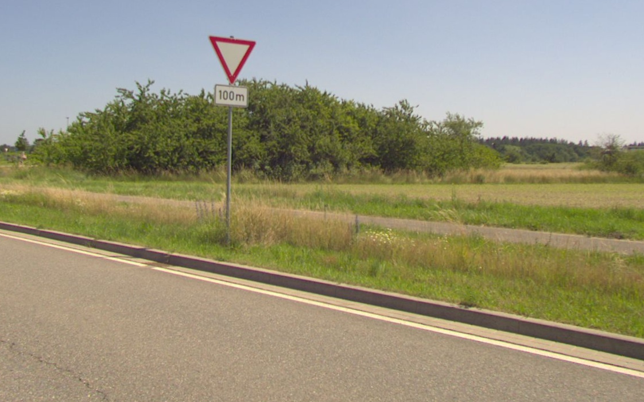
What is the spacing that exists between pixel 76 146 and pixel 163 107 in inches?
269

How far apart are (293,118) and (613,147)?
1408 inches

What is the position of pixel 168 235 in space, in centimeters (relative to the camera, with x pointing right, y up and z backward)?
(-275, -61, -1012)

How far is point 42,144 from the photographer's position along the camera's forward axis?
39930mm

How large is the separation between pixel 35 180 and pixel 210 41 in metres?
30.1

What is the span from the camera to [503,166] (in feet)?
177

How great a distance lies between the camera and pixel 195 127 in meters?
44.1

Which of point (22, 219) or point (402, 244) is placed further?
point (22, 219)

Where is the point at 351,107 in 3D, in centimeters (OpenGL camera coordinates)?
(276, 856, -5385)

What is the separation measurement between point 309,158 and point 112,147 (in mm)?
15200

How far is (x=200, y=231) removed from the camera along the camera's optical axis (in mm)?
10229

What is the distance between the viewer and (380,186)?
45.7 meters

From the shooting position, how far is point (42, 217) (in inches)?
542

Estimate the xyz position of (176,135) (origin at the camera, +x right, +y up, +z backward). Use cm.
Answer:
(-1052, 456, -4045)

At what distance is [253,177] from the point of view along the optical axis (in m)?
42.8

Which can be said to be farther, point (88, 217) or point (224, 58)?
point (88, 217)

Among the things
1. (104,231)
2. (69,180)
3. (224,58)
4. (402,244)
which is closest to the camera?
(224,58)

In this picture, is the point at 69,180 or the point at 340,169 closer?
the point at 69,180

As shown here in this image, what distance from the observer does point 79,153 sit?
3802 centimetres

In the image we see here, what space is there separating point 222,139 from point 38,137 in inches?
530

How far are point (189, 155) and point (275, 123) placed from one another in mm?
9060

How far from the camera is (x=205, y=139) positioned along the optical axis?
42.6 meters

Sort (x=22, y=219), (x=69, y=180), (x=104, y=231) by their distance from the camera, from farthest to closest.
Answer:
1. (x=69, y=180)
2. (x=22, y=219)
3. (x=104, y=231)
